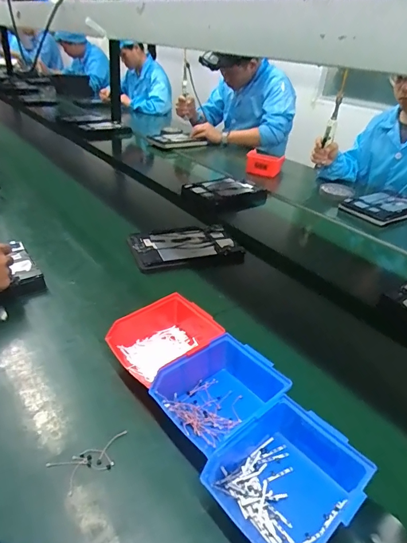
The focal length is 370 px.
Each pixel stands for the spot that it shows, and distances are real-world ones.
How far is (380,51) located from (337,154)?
3.548ft

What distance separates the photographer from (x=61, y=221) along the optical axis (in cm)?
95.2

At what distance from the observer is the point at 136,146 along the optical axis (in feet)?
6.720

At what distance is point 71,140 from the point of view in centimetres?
206.0

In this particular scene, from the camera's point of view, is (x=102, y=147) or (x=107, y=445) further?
(x=102, y=147)

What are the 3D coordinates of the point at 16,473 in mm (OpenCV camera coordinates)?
(-209, 226, 420)

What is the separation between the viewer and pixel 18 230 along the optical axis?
3.168ft

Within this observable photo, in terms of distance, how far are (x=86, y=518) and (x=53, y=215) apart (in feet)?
2.488

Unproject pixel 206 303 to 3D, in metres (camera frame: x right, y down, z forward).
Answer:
(0.005, 0.062, 0.721)

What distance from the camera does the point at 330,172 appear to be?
1.335m

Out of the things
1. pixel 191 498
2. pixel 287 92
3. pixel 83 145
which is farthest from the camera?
pixel 83 145

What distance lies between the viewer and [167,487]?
0.416m

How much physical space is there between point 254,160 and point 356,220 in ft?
1.367

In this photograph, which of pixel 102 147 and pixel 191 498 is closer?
pixel 191 498

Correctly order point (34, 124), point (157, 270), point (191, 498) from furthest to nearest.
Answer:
point (34, 124) > point (157, 270) > point (191, 498)

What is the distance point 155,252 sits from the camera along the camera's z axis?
2.778 feet

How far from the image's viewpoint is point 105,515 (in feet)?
1.286

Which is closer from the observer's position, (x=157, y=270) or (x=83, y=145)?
(x=157, y=270)

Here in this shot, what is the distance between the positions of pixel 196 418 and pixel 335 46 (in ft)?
1.395

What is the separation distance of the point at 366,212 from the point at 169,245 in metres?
0.618

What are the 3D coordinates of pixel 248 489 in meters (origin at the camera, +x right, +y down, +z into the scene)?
(0.050, 0.240, 0.413)

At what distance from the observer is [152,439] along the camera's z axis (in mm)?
460

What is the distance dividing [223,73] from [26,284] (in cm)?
134.1
